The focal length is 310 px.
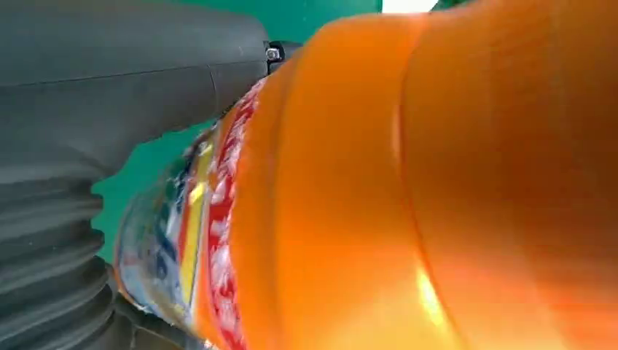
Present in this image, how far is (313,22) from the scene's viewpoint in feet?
1.919

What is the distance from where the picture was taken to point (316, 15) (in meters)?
0.582

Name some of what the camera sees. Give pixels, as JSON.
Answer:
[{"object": "orange bottle", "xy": [436, 189]}]
